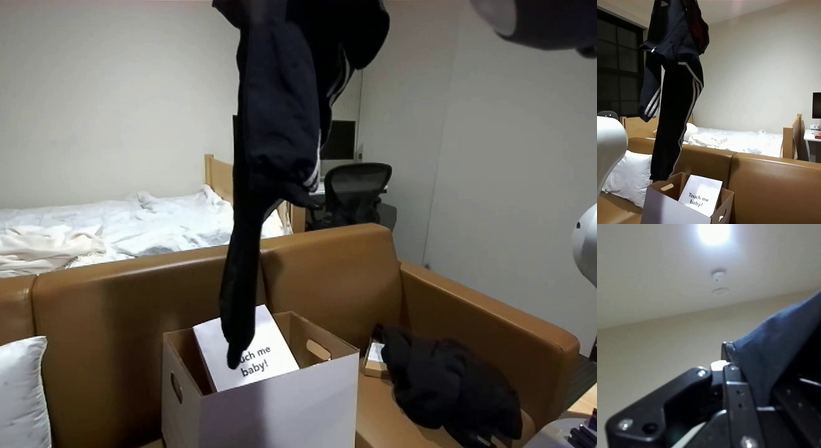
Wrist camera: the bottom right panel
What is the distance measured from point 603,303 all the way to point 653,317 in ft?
2.068

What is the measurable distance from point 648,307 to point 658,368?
0.709 metres

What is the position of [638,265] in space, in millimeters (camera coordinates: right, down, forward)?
(-532, -537, 1699)

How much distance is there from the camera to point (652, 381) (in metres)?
2.560

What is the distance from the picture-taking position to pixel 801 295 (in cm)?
270.8

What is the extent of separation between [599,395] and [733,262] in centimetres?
205.1

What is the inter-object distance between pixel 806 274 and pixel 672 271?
132.4cm

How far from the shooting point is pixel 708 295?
2.378 metres

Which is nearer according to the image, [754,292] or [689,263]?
[689,263]

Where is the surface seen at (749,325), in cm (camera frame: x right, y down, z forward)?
(46.4, -12.7, 266.6)

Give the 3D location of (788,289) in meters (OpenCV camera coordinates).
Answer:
(0.865, -0.513, 2.562)

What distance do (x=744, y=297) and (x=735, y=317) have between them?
10.55 inches

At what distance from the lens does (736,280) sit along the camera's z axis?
218.3 cm

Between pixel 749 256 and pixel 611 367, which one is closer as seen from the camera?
pixel 749 256

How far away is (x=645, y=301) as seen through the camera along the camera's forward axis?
226.5cm

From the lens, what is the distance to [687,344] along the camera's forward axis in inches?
104.31

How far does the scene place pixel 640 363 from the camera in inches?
103.12

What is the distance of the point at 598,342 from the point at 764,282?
202.8cm

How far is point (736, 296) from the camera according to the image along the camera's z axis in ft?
8.233

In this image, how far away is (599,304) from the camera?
215.5cm

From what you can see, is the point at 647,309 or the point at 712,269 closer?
the point at 712,269
